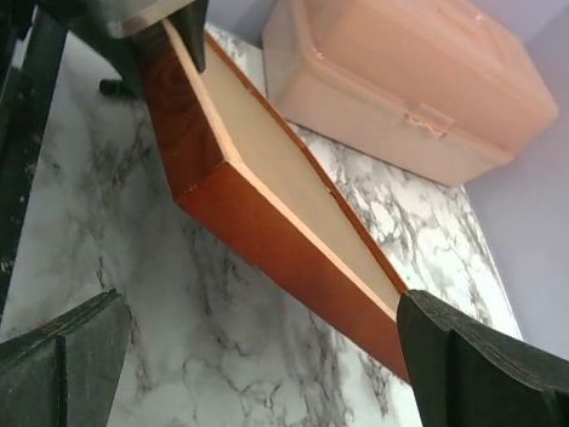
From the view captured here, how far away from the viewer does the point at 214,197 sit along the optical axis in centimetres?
13.0

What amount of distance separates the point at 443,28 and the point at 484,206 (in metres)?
0.381

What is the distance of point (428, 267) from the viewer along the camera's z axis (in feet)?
2.288

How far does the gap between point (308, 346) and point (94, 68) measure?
1.280 ft

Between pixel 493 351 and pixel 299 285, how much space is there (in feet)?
0.263

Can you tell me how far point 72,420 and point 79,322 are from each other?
22 mm

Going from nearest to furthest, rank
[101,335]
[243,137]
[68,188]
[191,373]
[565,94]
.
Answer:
[101,335]
[243,137]
[191,373]
[68,188]
[565,94]

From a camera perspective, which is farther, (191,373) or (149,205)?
(149,205)

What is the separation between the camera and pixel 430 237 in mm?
744

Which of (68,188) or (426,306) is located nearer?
(426,306)

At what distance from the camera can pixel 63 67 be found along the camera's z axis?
52.1 cm

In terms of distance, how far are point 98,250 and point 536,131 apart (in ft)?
2.183

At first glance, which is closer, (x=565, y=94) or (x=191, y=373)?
(x=191, y=373)

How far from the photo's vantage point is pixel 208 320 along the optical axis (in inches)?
17.70

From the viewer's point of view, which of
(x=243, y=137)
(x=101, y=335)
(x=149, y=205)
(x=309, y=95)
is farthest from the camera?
(x=309, y=95)

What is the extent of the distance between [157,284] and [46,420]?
35.4 centimetres

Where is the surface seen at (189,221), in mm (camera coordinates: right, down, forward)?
(-99, 9, 501)

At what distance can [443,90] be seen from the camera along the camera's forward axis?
0.655 m

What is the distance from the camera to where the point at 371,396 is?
1.670 feet

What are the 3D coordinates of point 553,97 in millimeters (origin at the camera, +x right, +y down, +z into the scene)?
(450, -193, 801)

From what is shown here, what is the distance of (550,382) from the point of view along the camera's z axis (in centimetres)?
7.5

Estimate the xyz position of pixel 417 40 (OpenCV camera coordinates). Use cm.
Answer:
(16.3, -21.1, 59.3)

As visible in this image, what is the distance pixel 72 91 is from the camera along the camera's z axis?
20.02 inches
